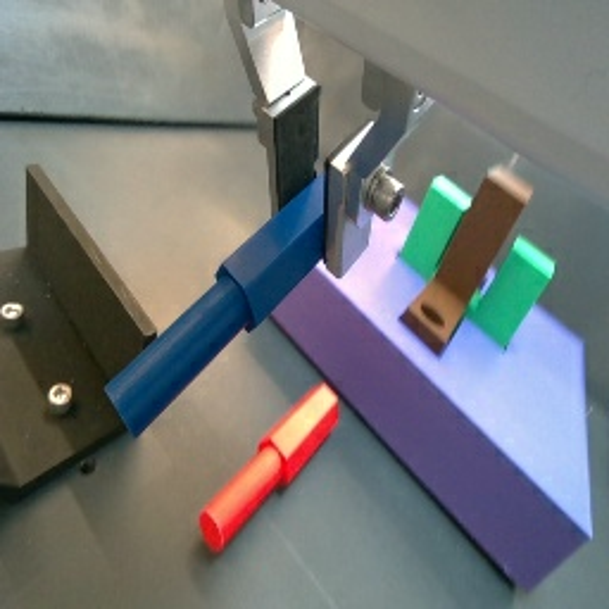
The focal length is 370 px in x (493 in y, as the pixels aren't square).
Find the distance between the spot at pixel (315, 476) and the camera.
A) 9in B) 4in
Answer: A) 9in
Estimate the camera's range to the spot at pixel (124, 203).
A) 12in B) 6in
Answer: A) 12in
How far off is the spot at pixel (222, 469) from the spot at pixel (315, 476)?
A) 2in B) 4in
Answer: A) 2in
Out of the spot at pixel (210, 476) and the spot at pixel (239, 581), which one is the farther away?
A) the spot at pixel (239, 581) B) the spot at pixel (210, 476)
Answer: B) the spot at pixel (210, 476)
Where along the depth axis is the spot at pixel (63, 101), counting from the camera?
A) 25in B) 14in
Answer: B) 14in
